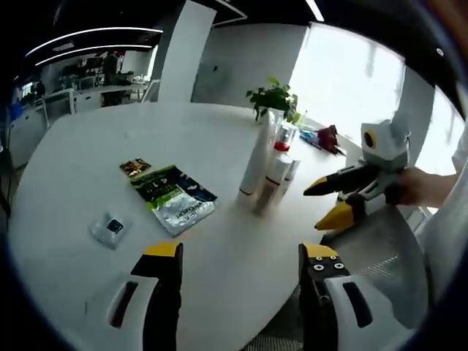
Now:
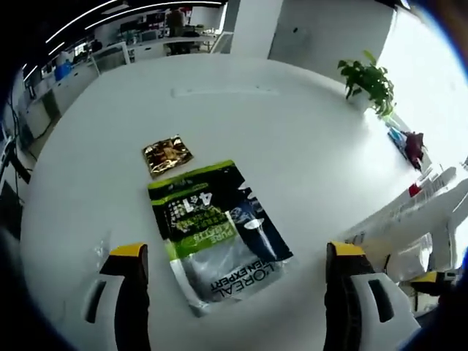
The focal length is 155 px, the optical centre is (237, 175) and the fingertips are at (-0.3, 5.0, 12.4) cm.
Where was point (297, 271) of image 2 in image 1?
[224, 207]
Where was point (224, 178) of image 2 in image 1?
[171, 172]
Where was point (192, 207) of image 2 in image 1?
[158, 184]
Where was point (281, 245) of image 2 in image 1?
[210, 195]
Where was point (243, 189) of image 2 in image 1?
[182, 175]
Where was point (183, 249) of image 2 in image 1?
[158, 203]
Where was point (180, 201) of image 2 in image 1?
[151, 183]
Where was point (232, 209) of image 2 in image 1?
[179, 183]
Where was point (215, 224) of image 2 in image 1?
[171, 190]
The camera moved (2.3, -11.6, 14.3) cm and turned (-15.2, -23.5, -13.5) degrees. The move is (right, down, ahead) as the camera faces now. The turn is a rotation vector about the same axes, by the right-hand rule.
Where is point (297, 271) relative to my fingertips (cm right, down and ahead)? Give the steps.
Match in image 1: (224, 207)
Lens distortion: too large to triangulate
Depth by eye ≈ 13.8 cm
Right of the camera ≈ 6.7 cm
Down from the camera ≈ 10.7 cm
Offset = (right, down, depth) − fingertips = (6.7, 10.7, 13.8) − (-0.3, 5.0, 12.4) = (7.0, 5.7, 1.4) cm
Between the fingers? no
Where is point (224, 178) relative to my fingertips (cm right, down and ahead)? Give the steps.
Match in image 1: (171, 172)
Lens distortion: small
Corrected for the turn = (171, 172) rotated by (15.2, 23.5, 13.5) degrees = (244, 124)
Parallax in y = 124 − 178 = -54 px
Pixels from centre = 124 − 175 = -51 px
Depth = (focal length × move down − pixels from centre × move ahead) / parallax = (155 × (-11.6) − (-51) × 14.3) / (-54) = (-1798 − (-729.3)) / (-54) = -1068.7 / (-54) = 19.8 cm
Right of the camera = (x − centre x) × depth / focal length = (224 − 237) × 19.8 / 155 = -1.7 cm
Down from the camera = (y − centre y) × depth / focal length = (178 − 175) × 19.8 / 155 = 0.4 cm
Offset = (right, down, depth) − fingertips = (-1.7, 0.4, 19.8) − (-0.3, 5.0, 12.4) = (-1.4, -4.6, 7.4) cm
Between the fingers? no
